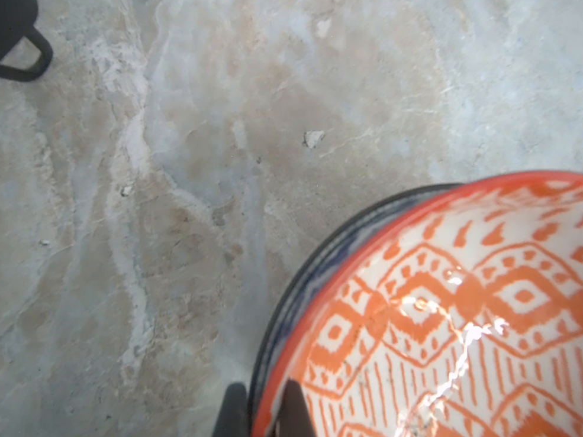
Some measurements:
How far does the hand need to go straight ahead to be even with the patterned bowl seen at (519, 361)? Approximately 2.2 cm.
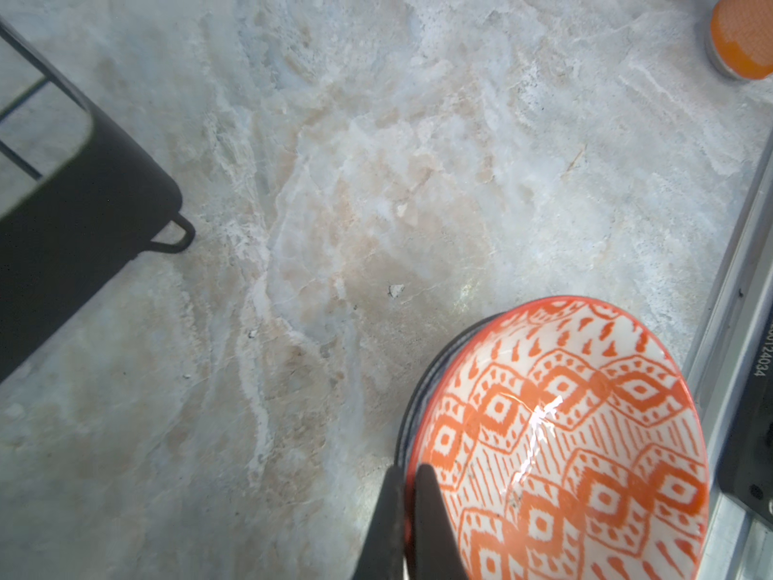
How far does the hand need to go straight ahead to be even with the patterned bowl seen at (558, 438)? Approximately 4.2 cm.
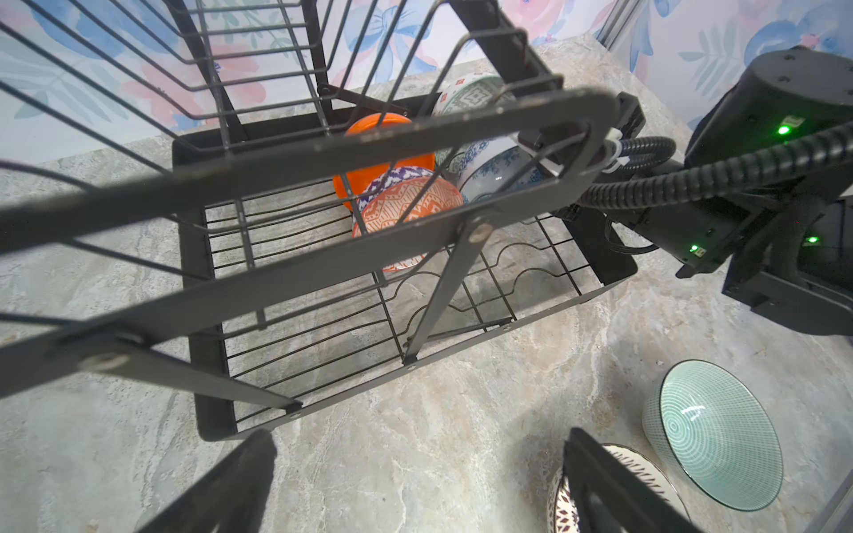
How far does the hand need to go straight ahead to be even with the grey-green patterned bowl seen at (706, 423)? Approximately 14.5 cm.
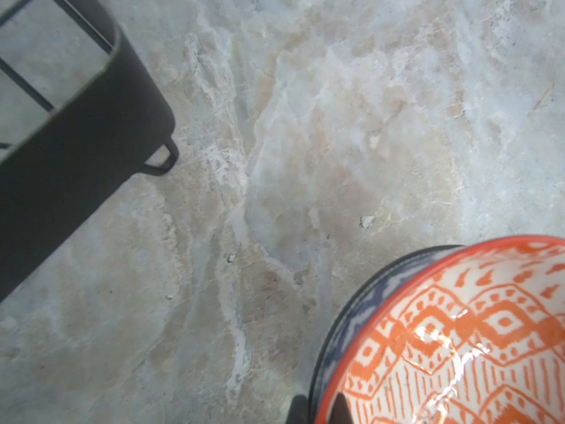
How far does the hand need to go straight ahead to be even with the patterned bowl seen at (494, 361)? Approximately 3.0 cm.
